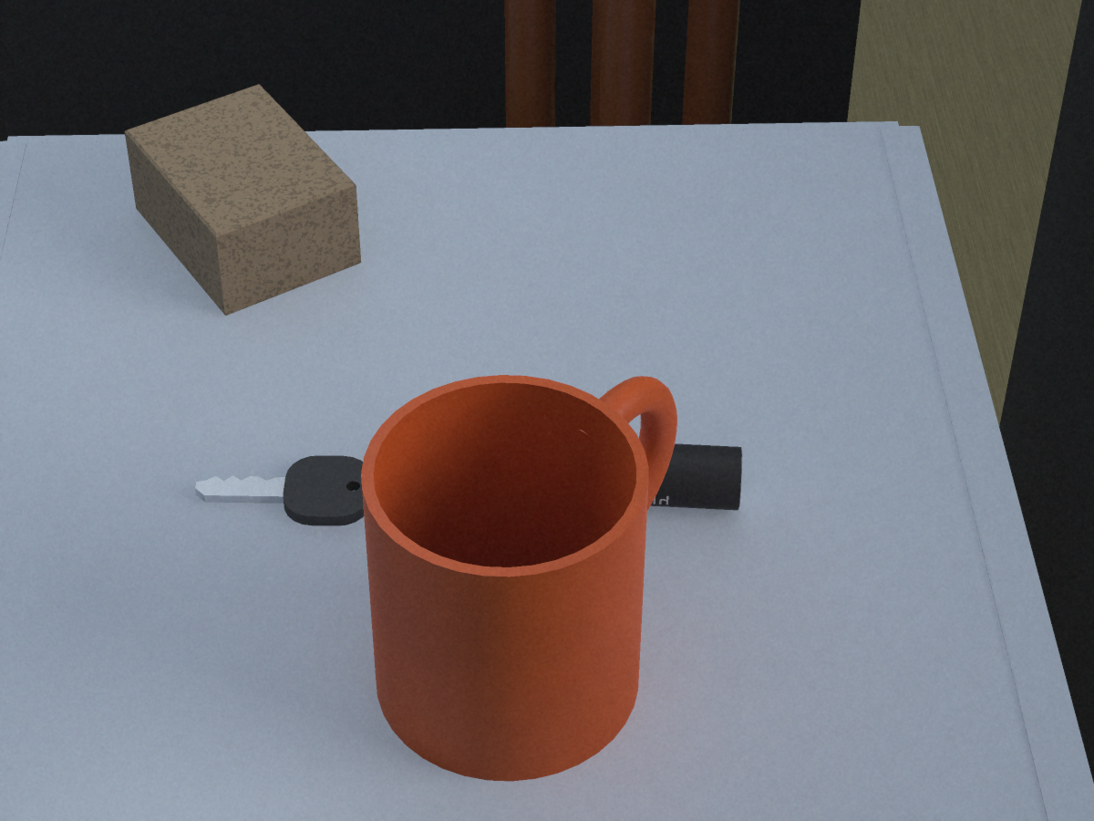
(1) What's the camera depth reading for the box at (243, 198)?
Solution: About 27.7 inches.
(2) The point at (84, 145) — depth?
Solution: The point at (84, 145) sits about 30.7 inches away.
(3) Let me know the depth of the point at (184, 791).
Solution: The point at (184, 791) sits about 22.7 inches away.
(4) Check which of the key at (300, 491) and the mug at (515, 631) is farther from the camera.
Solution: The key is further.
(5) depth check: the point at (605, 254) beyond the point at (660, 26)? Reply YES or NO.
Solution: NO
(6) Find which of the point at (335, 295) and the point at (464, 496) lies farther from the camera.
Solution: The point at (335, 295), by depth.
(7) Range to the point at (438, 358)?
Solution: About 27.5 inches.
